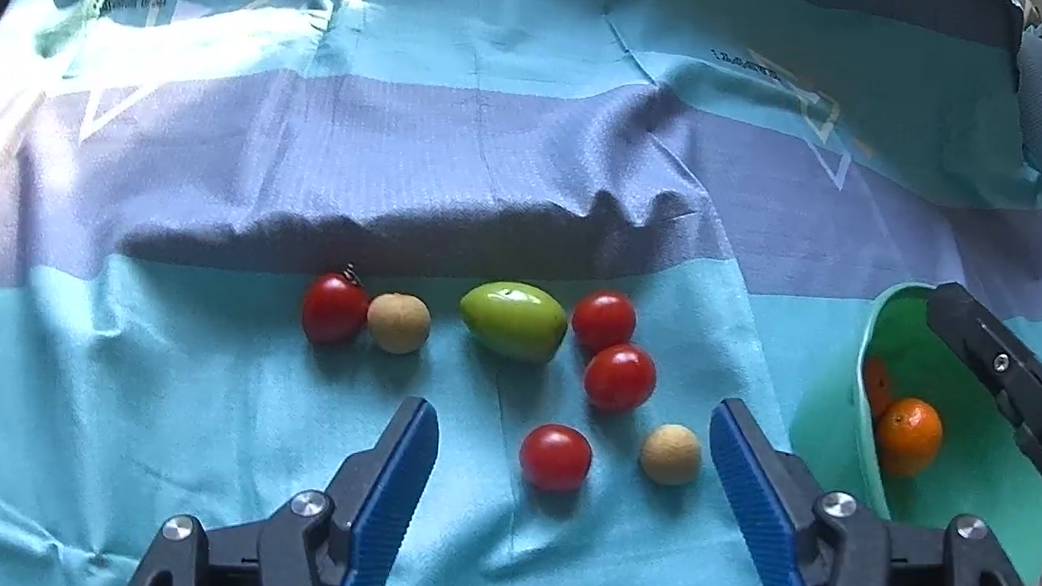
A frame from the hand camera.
To shove the green bowl seen at x=969, y=478 toward the middle of the image, which side of it do you press on, right or left?
=> right
Left or right: which direction should I push the green bowl seen at x=969, y=478 to close its gap with the photo's centre line?
=> left
